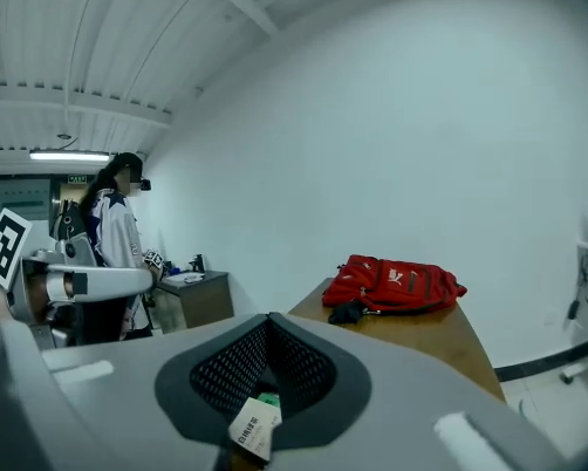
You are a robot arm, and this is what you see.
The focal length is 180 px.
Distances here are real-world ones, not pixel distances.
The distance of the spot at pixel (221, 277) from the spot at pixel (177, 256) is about 0.98 m.
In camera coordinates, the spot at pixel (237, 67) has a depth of 1.23 m.
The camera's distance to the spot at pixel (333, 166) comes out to 0.97 m.
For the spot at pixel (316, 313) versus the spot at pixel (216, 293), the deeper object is the spot at pixel (216, 293).
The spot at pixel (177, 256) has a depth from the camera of 1.94 m.
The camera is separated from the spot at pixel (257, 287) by 1.35 m.
